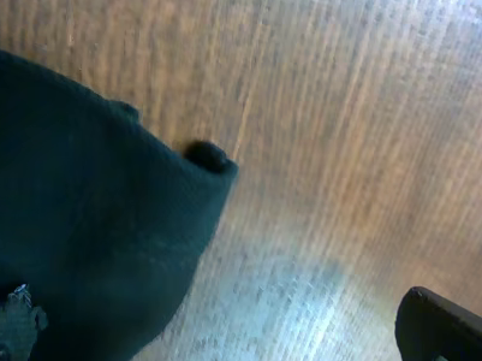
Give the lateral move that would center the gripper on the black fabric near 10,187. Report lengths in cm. Best guess: 4 cm to the left.
